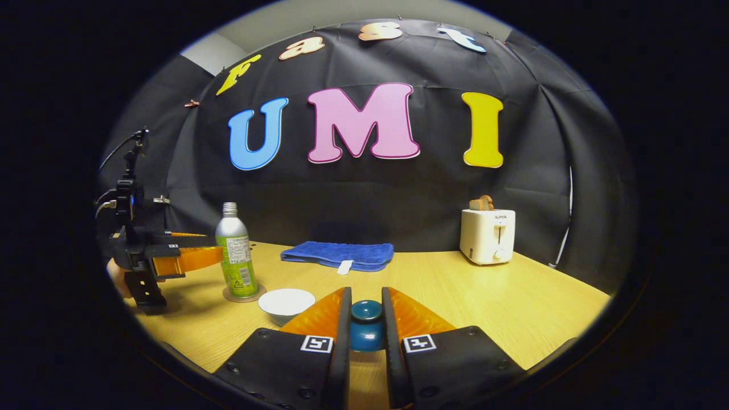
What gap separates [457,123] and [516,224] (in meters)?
0.443

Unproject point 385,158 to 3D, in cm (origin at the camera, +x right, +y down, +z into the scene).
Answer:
(6.5, -18.8, 56.0)

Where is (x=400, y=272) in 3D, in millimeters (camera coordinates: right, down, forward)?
(92, 185, 445)

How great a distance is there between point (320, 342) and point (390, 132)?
592 mm

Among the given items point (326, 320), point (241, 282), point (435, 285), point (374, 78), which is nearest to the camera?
point (326, 320)

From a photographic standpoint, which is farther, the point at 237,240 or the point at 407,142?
the point at 407,142

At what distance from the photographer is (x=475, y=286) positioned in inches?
11.67

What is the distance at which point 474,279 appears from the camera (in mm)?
329

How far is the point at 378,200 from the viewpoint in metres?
0.603

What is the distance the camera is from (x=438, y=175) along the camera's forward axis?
544mm

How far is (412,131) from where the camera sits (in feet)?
1.691

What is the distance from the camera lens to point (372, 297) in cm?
31.2

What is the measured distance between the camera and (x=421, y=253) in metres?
0.603

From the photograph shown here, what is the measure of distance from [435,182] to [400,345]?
0.565 metres

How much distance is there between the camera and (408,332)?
7.3 centimetres

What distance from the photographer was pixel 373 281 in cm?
39.8

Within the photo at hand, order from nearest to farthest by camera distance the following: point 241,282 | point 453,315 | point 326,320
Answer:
point 326,320 < point 453,315 < point 241,282

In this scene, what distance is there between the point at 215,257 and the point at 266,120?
64.0 cm

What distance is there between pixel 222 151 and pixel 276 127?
33.7 cm

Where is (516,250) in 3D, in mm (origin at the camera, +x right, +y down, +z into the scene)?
(550, 166, 481)

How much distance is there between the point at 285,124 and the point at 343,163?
308 mm

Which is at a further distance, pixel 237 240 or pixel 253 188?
pixel 253 188

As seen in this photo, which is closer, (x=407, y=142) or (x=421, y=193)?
(x=407, y=142)
